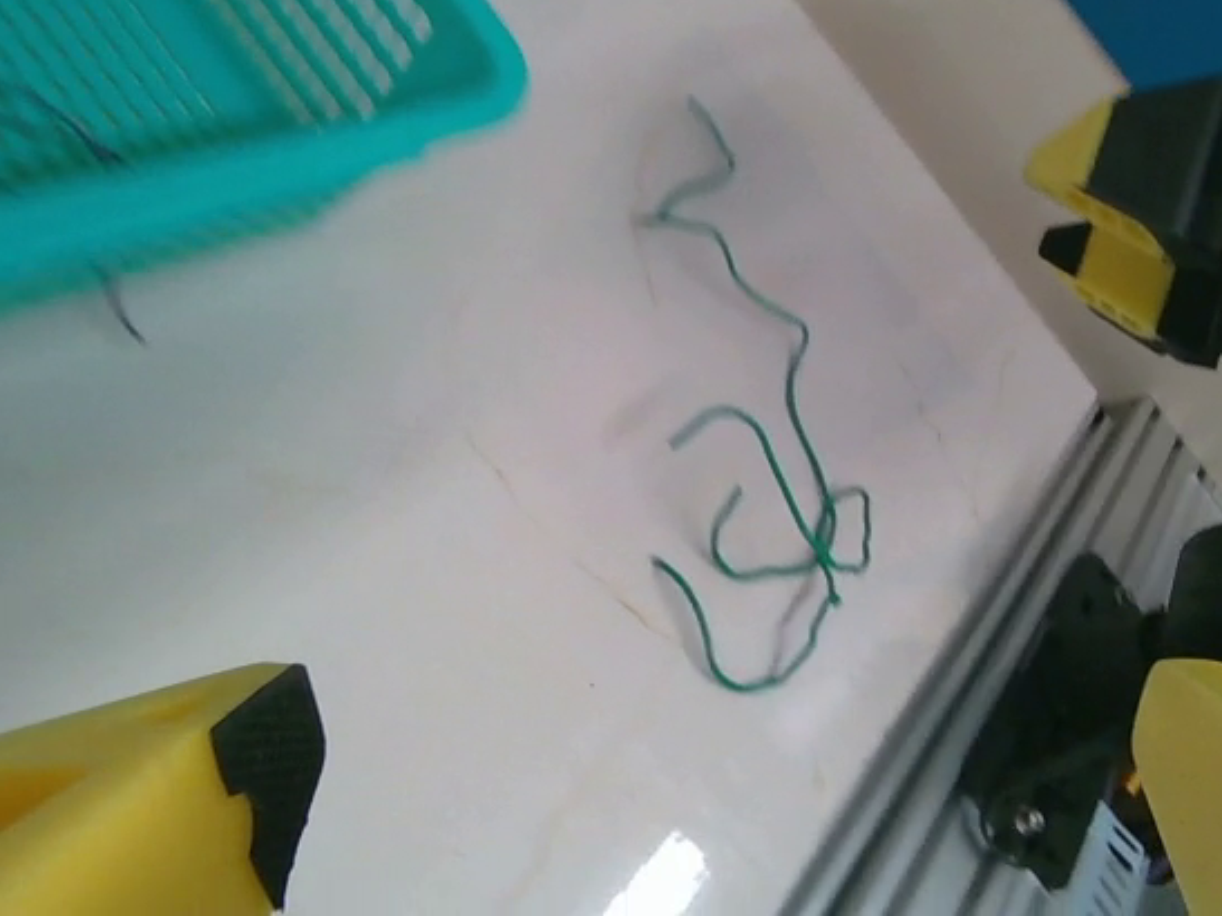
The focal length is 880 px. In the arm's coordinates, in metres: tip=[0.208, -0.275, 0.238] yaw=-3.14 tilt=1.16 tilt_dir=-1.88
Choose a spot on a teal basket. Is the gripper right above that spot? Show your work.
Teal basket: at (235, 23)
Spot straight below the gripper: (283, 880)
Offset right in the picture ~ -0.101 m
Offset up in the picture ~ 0.286 m
Picture right, in the arm's axes = (cos(yaw), sin(yaw)) = (cos(-3.14), sin(-3.14)) = (-1.000, -0.002)
Picture up, in the arm's axes = (-sin(yaw), cos(yaw)) = (0.002, -1.000)
Move = offset right * picture right + offset up * picture up = -0.101 * (-1.000, -0.002) + 0.286 * (0.002, -1.000) = (0.102, -0.286) m
New position = tip + move = (0.208, -0.275) + (0.102, -0.286) = (0.310, -0.561) m
Distance to move = sqrt(0.102**2 + (-0.286)**2) = 0.304 m
Lined up (within 0.02 m)? 0.304 >= 0.02, so no
